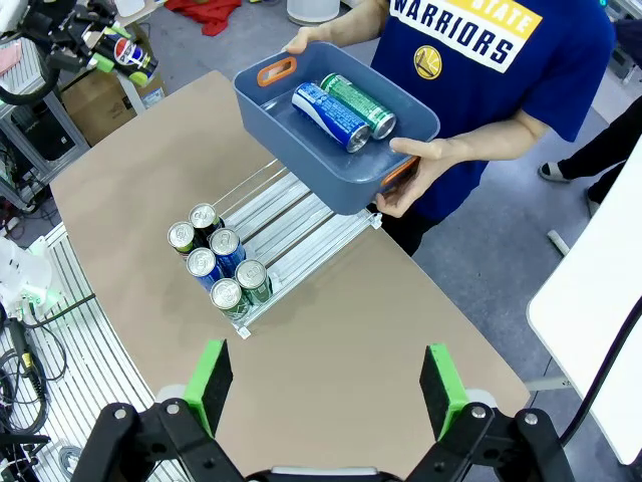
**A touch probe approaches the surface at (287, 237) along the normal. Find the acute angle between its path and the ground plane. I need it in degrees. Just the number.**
89

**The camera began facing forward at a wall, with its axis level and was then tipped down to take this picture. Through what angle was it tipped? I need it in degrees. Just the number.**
67

